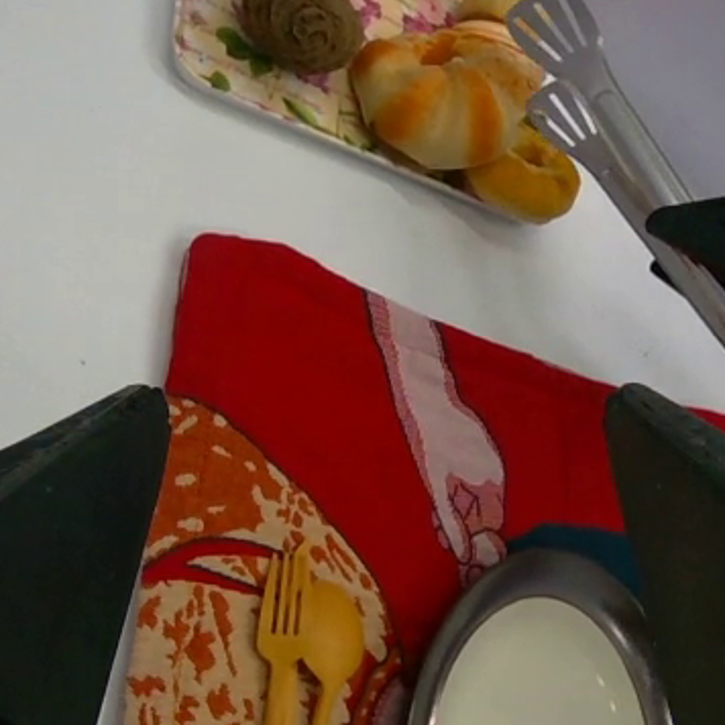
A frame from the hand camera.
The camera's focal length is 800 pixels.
### In this picture, the brown pastry seen at (300, 17) is left of the gripper or right?
Left

### Determine the left-right offset of the red patterned cloth seen at (359, 426) from the fingertips.
1 in to the left

### how far left or right do the fingers have to go to be in line with the bread seen at (444, 94)
1 in to the right

### how far left-right is the plate seen at (540, 695) relative to the hand
3 in to the right

### After going 30 in forward, am I still short of the bread seen at (444, 94)? (yes/no)
No

